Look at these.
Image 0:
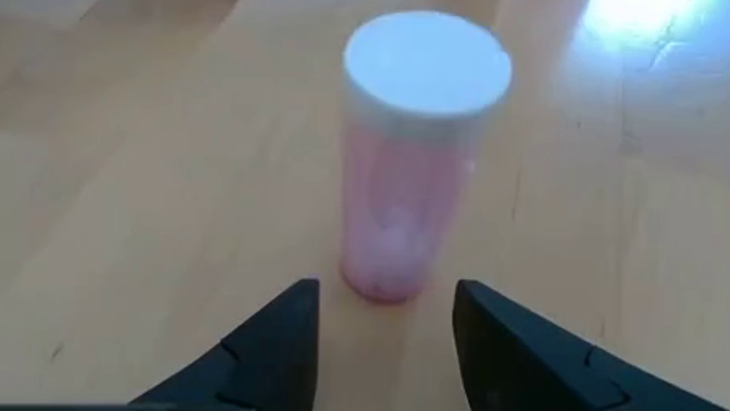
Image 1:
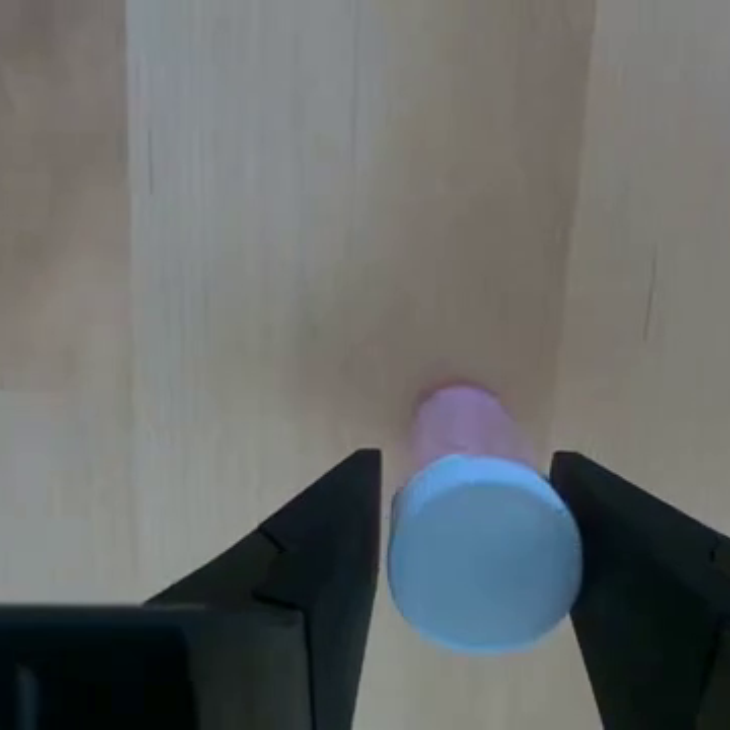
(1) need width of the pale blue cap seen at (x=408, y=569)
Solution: Best guess: 2.4 centimeters.
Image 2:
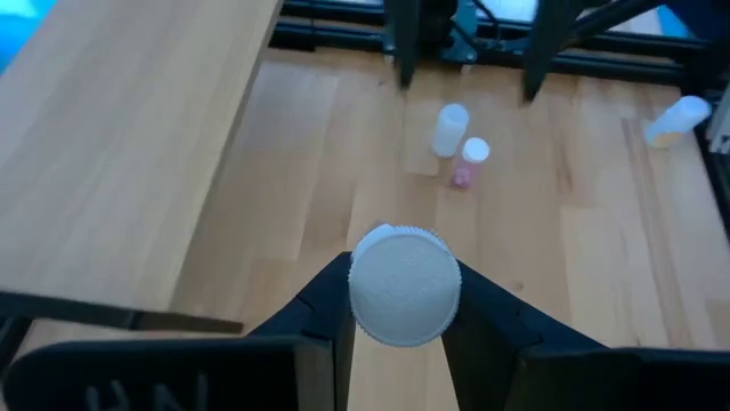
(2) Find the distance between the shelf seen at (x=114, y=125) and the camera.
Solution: 27.8 centimeters, roughly.
